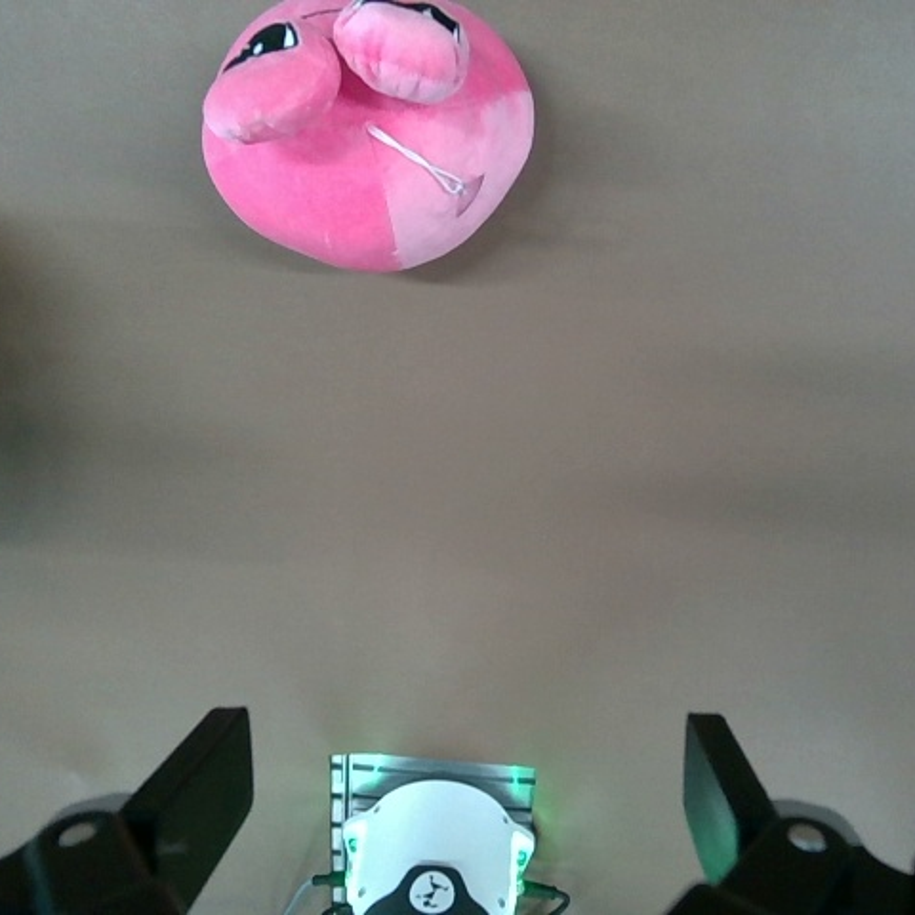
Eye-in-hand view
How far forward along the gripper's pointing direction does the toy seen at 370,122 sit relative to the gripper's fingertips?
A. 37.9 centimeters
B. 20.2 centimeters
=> B
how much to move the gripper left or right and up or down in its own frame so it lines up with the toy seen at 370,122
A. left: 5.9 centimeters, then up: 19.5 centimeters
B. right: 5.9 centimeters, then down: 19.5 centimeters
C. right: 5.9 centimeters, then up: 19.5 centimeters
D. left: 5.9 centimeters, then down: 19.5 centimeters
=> A
